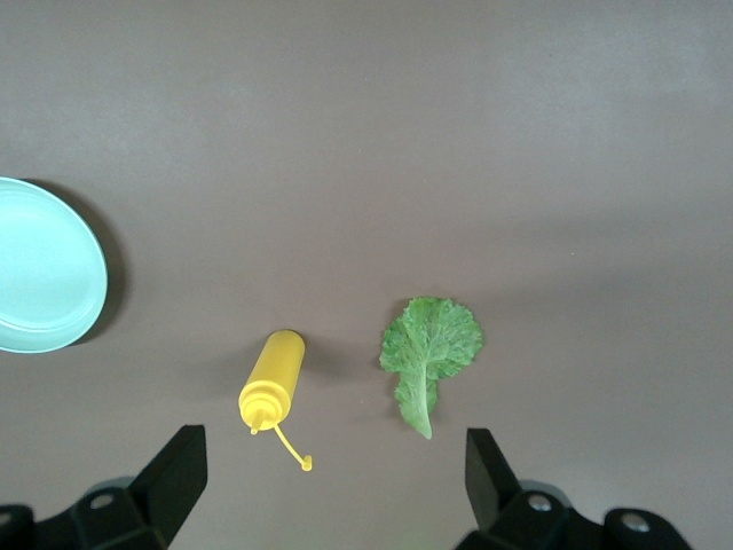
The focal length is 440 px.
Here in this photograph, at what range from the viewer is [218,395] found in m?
0.553

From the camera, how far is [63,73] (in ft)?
1.488

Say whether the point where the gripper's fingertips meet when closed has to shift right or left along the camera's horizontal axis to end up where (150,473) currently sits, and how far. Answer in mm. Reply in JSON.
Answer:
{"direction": "left", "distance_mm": 48}

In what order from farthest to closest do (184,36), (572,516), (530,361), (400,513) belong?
(400,513) > (530,361) > (184,36) > (572,516)

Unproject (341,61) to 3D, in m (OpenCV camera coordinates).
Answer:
(-0.029, -0.225, 0.460)

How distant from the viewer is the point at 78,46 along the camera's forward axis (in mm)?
448

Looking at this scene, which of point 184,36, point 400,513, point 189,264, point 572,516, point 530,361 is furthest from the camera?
point 400,513

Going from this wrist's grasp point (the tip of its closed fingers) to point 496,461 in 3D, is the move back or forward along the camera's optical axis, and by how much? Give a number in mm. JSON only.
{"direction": "back", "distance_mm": 40}

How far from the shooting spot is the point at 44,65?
1.480ft

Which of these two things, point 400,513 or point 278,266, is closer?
point 278,266

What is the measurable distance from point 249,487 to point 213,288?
279 millimetres

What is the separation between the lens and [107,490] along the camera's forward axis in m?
0.111

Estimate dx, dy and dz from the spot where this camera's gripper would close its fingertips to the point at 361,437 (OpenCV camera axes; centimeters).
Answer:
(0.0, 14.9, 41.2)

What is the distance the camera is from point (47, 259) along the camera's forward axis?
1.624ft

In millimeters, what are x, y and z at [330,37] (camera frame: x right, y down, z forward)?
(-40, -247, 453)

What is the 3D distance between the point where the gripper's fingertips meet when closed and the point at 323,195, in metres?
0.365

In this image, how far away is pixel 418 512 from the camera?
609 millimetres

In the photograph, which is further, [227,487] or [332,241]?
[227,487]

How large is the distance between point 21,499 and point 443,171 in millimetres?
686

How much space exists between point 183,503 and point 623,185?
1.756 feet

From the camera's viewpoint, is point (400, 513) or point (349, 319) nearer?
point (349, 319)

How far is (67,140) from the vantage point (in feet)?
1.543

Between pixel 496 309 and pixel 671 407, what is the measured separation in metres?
0.282

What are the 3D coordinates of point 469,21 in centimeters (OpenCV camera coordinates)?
(10.3, -26.4, 45.4)

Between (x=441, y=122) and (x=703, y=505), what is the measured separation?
64.6 cm

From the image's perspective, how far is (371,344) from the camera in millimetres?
543

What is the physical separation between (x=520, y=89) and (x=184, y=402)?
0.539 m
